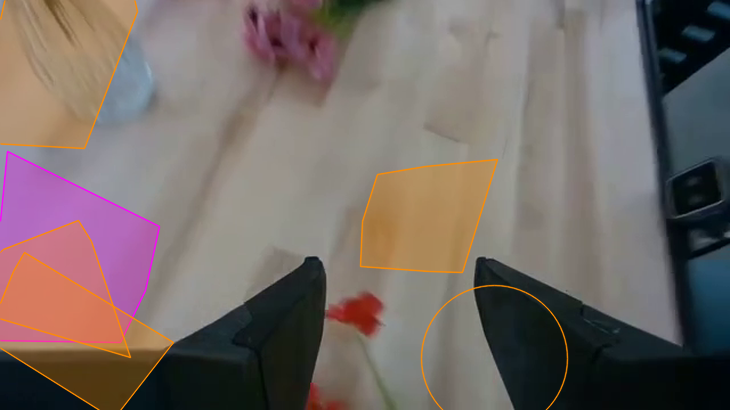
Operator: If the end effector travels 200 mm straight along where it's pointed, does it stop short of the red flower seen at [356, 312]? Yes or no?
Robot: no
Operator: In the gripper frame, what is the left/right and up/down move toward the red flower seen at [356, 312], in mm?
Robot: left: 18 mm, then down: 96 mm
